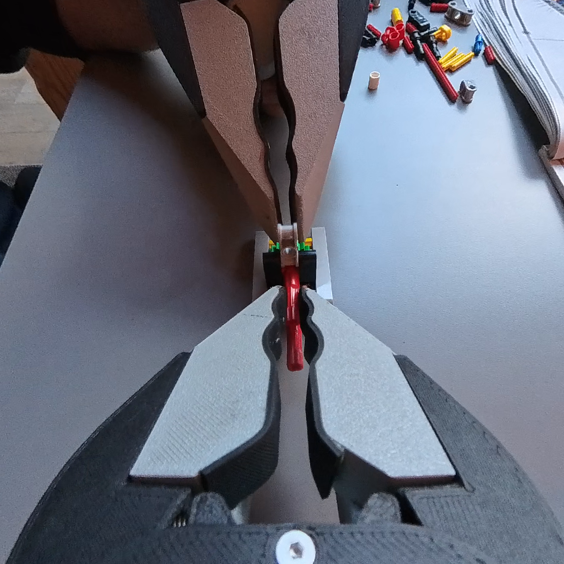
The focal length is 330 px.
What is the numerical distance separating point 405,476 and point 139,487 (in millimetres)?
51

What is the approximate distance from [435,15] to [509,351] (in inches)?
11.60

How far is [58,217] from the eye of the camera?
0.728ft

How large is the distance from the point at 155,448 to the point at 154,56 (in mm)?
325

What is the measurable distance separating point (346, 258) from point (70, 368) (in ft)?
0.52

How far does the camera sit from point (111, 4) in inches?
10.36

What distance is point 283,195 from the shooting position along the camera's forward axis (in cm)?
22.0

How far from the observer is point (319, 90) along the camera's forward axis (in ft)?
0.50

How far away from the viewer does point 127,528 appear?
52 mm

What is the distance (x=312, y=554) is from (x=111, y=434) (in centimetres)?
4.9

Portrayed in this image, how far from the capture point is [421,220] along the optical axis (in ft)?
0.66

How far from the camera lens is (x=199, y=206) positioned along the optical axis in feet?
0.72

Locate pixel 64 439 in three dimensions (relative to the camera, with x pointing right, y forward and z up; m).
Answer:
(-0.101, 0.152, -0.075)

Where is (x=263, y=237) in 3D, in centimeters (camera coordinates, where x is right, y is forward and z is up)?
(-1.0, 20.3, 2.4)

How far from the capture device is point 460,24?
0.974ft

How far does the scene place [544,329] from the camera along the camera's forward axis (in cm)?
16.2

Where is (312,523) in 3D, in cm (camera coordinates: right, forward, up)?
(1.3, 12.7, -10.2)
